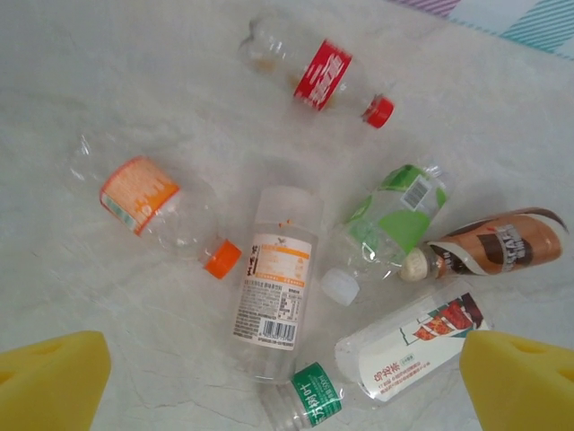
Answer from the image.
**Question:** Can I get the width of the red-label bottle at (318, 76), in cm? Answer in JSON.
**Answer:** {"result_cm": 5.8}

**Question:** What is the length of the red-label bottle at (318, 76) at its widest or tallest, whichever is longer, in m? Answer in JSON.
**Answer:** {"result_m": 0.155}

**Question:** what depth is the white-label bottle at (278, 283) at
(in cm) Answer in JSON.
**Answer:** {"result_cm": 26.9}

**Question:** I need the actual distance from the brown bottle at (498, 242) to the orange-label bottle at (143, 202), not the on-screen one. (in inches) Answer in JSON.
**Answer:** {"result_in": 12.4}

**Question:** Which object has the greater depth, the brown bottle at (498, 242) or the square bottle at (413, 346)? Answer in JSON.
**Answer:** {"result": "brown bottle"}

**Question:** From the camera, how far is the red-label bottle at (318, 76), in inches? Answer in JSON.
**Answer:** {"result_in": 12.7}

